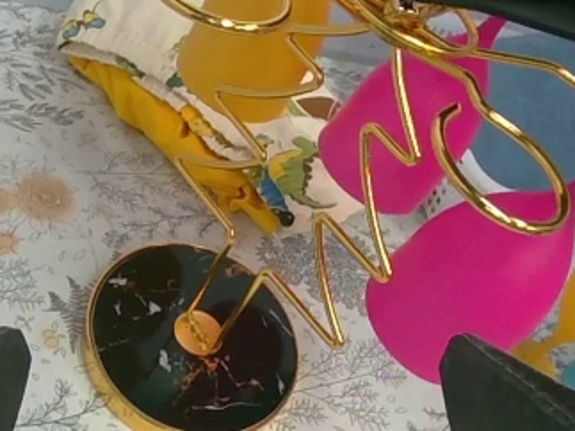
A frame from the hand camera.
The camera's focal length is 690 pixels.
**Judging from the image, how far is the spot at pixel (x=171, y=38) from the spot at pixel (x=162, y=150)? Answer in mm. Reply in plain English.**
A string stretched from the spot at pixel (x=171, y=38) to the spot at pixel (x=162, y=150) would measure 102 mm.

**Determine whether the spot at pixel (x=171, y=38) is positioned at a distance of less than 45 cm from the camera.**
Nope

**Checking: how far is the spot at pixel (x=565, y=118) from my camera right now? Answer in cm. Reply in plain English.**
The spot at pixel (x=565, y=118) has a depth from the camera of 75.9 cm.

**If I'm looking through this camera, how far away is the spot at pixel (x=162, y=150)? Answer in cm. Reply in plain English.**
From where the picture was taken, the spot at pixel (x=162, y=150) is about 57.8 cm away.

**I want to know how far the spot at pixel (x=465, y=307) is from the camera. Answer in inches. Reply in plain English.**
The spot at pixel (x=465, y=307) lies at roughly 13.6 in from the camera.

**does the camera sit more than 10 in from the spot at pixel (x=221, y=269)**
Yep

